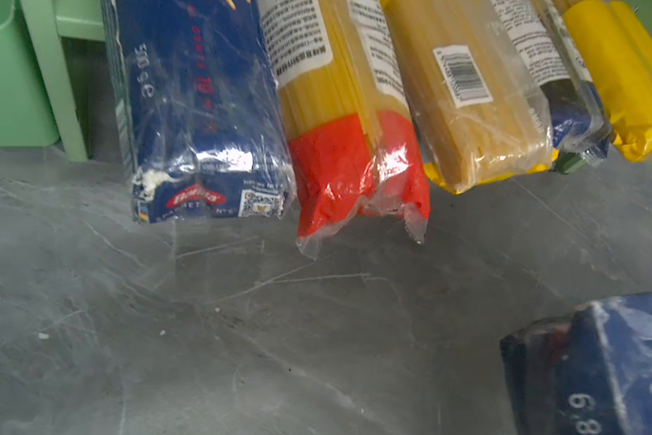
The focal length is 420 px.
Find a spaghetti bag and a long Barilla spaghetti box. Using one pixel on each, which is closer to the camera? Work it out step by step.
Spaghetti bag: at (349, 130), depth ≈ 19.4 cm
Long Barilla spaghetti box: at (204, 146), depth ≈ 15.9 cm
Compare the depths: 15.9 < 19.4
Closer to the camera: long Barilla spaghetti box
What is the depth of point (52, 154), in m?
0.30
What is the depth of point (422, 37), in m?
0.25
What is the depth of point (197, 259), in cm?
31.3
